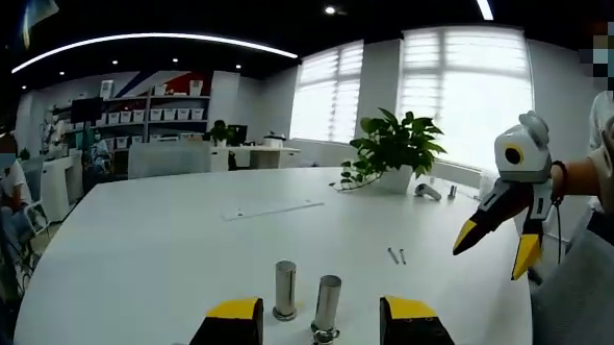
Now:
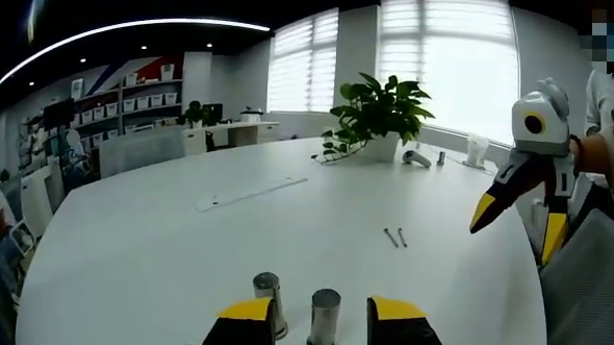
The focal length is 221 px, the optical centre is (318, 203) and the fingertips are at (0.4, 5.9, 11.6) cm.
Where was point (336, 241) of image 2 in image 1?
[345, 255]
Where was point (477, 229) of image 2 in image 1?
[460, 251]
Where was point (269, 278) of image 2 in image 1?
[285, 265]
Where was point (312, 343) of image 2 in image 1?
[316, 326]
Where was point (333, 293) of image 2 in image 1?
[335, 278]
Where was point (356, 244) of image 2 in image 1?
[362, 259]
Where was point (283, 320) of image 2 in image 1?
[293, 306]
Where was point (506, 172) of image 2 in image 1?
[489, 200]
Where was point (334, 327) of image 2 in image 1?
[334, 313]
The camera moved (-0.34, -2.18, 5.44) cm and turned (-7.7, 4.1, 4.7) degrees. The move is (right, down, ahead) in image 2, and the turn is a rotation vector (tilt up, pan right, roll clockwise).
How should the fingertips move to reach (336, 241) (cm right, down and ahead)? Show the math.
Same point in image 1: (345, 255)
Lens distortion: small
Corrected for the turn = (345, 255) rotated by (7.7, -4.1, -4.7) degrees = (331, 223)
Disparity in y = 223 - 241 = -18 px
Pixels from centre = 223 - 203 = 20 px
Depth = (focal length · move down - pixels from centre · move ahead) / disparity = (221 · (-2.18) - 20 · 5.44) / (-18) = (-481.78 - 108.8) / (-18) = -590.58 / (-18) = 32.8 cm
Right of the camera = (x - centre x) · depth / focal length = (336 - 318) · 32.8 / 221 = 2.7 cm
Down from the camera = (y - centre y) · depth / focal length = (241 - 203) · 32.8 / 221 = 5.6 cm
Offset = (right, down, depth) - fingertips = (2.7, 5.6, 32.8) - (0.4, 5.9, 11.6) = (2.3, -0.3, 21.2) cm
Would closing now pinch that exact spot? no
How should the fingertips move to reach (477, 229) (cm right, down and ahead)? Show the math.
Same point in image 1: (460, 251)
Lens distortion: too large to triangulate
Depth ≈ 19.6 cm
Right of the camera ≈ 17.5 cm
Down from the camera ≈ 2.9 cm
Offset = (right, down, depth) - fingertips = (17.5, 2.9, 19.6) - (0.4, 5.9, 11.6) = (17.1, -3.0, 8.0) cm
Would closing now pinch that exact spot? no
